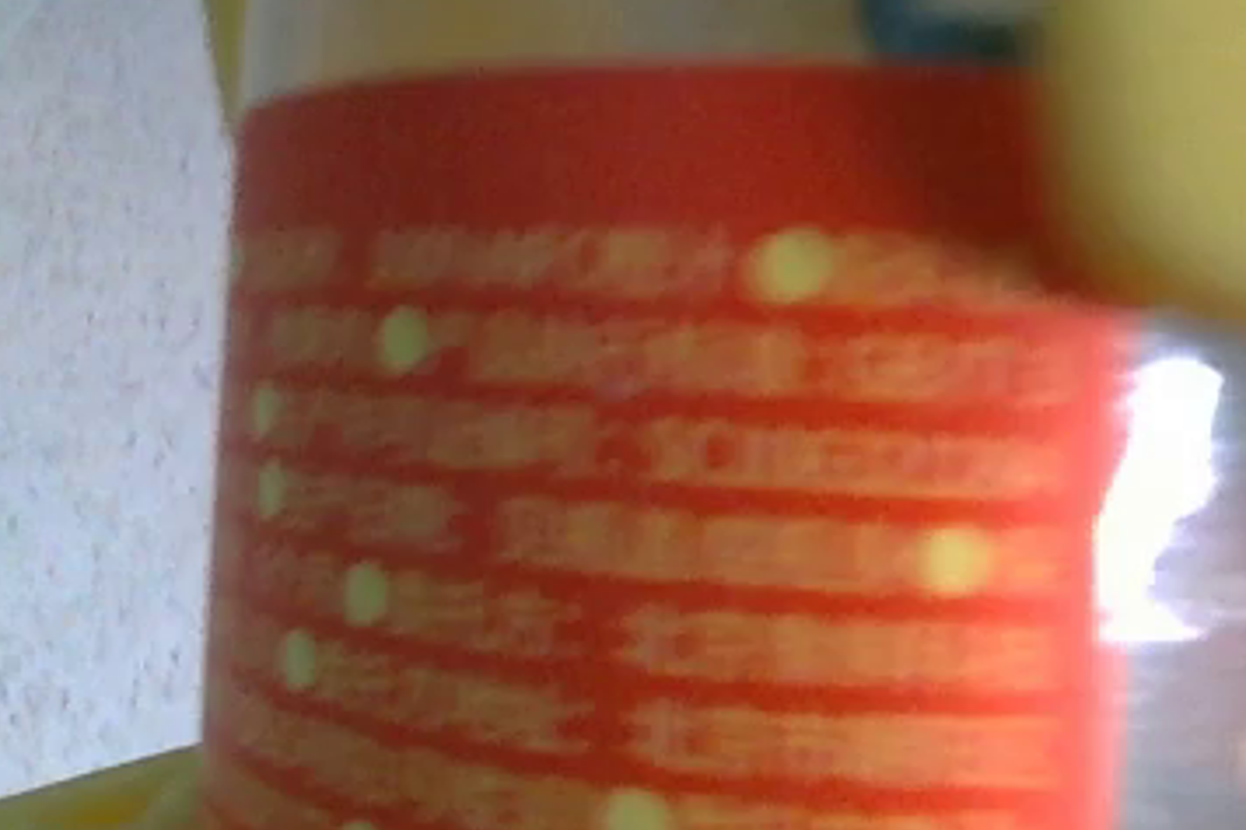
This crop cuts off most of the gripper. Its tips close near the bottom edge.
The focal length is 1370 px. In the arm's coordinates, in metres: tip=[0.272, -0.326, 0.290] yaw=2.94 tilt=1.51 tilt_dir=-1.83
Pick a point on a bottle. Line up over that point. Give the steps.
Bottle: pixel (670, 600)
Spot straight below the gripper: below the picture
Gap right in the picture ≈ -0.031 m
Gap up in the picture ≈ -0.024 m (measured parallel to the ground, though from here the point appears above the landing spot)
Picture right, in the arm's axes = (cos(yaw), sin(yaw)) = (cos(2.94), sin(2.94)) = (-0.980, 0.200)
Picture up, in the arm's axes = (-sin(yaw), cos(yaw)) = (-0.200, -0.980)
Move = gap right × picture right + gap up × picture up = -0.031 × (-0.980, 0.200) + (-0.024) × (-0.200, -0.980) = (0.035, 0.017) m
Goal = tip + move = (0.272, -0.326) + (0.035, 0.017) = (0.307, -0.309) m
Distance to move = √(0.035² + 0.017²) = 0.039 m
Lined up already (within 0.02 m)? 0.039 ≥ 0.02, so no
